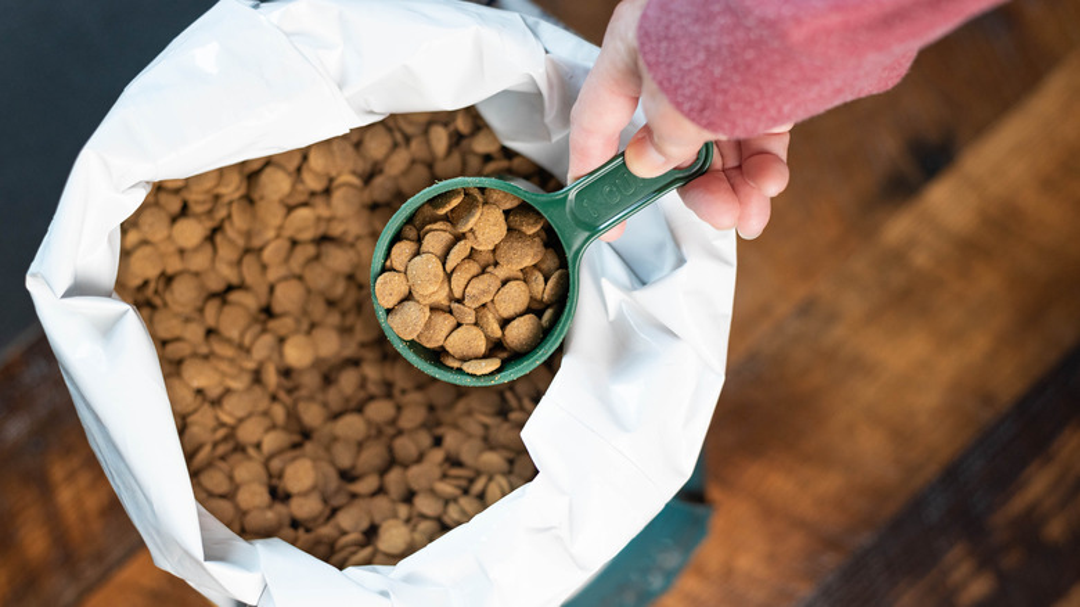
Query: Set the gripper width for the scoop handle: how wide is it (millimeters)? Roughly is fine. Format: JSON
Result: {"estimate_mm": 22}
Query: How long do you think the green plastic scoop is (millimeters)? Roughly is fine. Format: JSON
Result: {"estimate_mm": 149}
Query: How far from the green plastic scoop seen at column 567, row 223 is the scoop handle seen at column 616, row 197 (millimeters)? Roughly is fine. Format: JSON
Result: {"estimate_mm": 27}
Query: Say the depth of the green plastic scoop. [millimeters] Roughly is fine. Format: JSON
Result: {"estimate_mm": 457}
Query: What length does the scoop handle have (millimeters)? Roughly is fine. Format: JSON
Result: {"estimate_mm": 67}
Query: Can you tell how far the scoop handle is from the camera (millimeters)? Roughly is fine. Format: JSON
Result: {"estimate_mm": 439}
